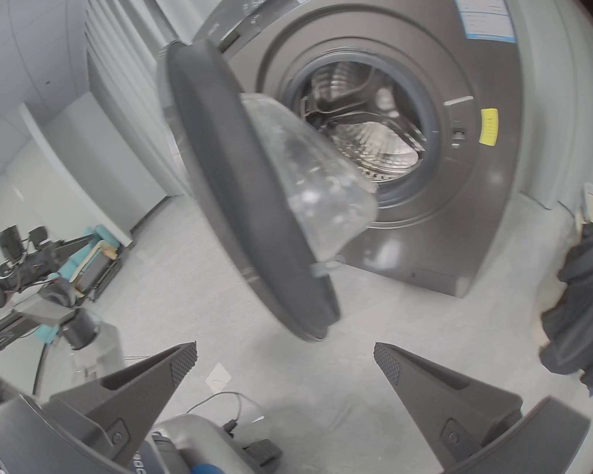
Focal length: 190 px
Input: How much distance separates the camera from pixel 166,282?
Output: Pixel 166,282 appears at a camera distance of 1123 mm.
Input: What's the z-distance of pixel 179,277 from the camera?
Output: Pixel 179,277 lies at roughly 1098 mm from the camera.
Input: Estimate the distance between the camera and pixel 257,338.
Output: The camera sees pixel 257,338 at a depth of 616 mm.
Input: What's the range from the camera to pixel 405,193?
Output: The camera's distance to pixel 405,193 comes out to 336 mm.
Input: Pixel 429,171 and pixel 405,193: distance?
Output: The straight-line distance between pixel 429,171 and pixel 405,193 is 64 mm.
